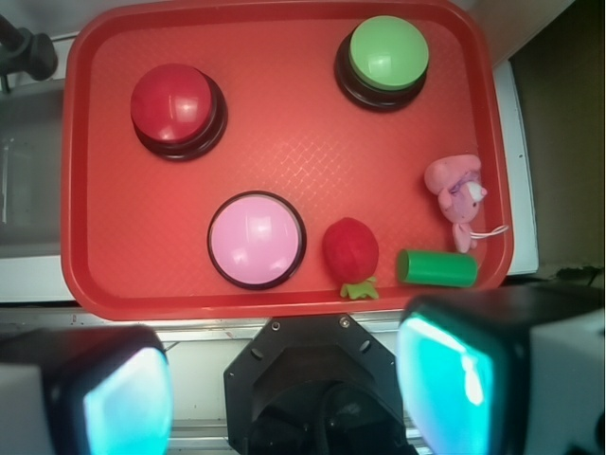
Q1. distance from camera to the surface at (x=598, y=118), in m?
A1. Approx. 0.230 m.

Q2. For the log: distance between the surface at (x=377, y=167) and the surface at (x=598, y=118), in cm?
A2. Approx. 19.2 cm.

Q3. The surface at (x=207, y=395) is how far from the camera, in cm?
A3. Approx. 28.7 cm.

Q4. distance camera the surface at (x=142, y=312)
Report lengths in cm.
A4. Approx. 27.0 cm.

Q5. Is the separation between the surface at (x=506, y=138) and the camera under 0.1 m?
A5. No.

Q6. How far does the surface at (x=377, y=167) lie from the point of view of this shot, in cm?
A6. Approx. 29.8 cm.

